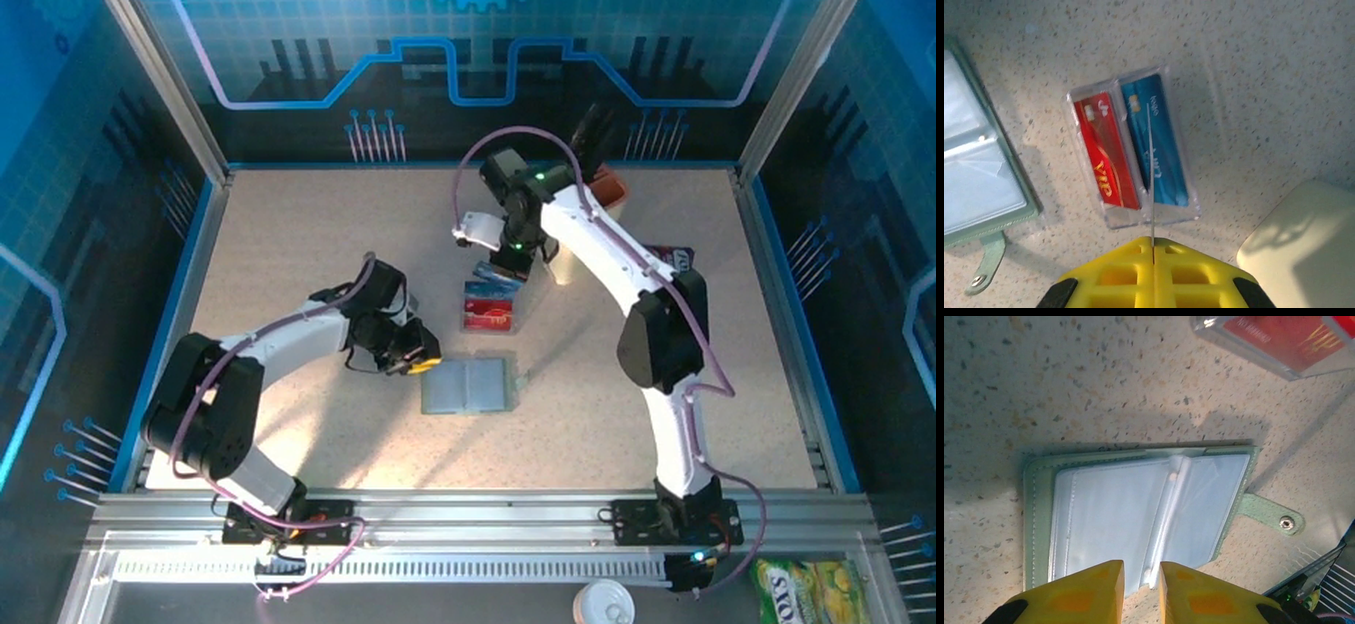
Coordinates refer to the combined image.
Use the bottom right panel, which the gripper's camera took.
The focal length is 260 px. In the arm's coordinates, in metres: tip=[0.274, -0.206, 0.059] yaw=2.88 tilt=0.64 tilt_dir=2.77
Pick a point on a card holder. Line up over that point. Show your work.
Card holder: at (1105, 512)
Going straight down, the gripper lands at: (1090, 515)
Gap right in the image ≈ 0.008 m
Gap up in the image ≈ -0.001 m
Image right, in the arm's axes = (cos(yaw), sin(yaw)) = (cos(2.88), sin(2.88)) = (-0.966, 0.259)
Image up, in the arm's axes = (-sin(yaw), cos(yaw)) = (-0.259, -0.966)
Move = gap right * image right + gap up * image up = 0.008 * (-0.966, 0.259) + (-0.001) * (-0.259, -0.966) = (-0.007, 0.003) m
Target = tip + move = (0.274, -0.206) + (-0.007, 0.003) = (0.267, -0.203) m
Length of the move = sqrt((-0.007)^2 + 0.003^2) = 0.008 m
Lined up before the move (within 0.02 m)? 0.008 < 0.02, so yes
